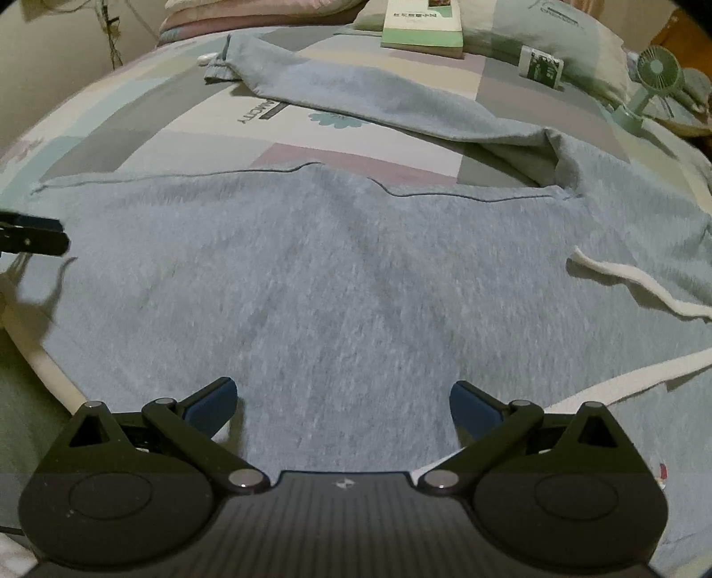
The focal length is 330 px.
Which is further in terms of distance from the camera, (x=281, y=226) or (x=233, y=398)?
(x=281, y=226)

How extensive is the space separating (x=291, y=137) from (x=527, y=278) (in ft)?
0.823

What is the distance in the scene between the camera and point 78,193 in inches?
10.72

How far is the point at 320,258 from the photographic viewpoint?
0.202 metres

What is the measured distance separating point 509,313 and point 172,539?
0.181 metres

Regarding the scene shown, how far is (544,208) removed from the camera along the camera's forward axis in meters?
0.210

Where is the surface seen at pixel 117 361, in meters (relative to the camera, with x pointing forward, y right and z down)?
(0.166, -0.141, 0.035)

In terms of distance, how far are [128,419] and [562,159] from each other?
0.312 metres

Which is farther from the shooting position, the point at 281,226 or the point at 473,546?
the point at 281,226

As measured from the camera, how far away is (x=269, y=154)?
0.911 feet

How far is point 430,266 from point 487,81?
43.5cm

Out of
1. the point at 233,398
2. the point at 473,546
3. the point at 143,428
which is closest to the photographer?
the point at 473,546

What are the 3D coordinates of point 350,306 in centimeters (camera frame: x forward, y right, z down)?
(18.3, 0.2, 0.1)

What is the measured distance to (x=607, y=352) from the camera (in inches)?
5.90

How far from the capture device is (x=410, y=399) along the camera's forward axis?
0.501 feet

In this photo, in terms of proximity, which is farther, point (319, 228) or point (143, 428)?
point (319, 228)

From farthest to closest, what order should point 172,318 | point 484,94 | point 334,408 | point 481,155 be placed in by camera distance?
point 484,94
point 481,155
point 172,318
point 334,408

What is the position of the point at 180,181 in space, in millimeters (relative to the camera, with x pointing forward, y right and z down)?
(259, -150, -111)

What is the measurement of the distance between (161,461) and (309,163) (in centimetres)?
26.0

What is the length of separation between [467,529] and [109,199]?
36.2cm

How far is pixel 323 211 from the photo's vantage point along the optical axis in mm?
227

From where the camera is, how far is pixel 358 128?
301mm

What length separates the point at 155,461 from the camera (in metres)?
0.055
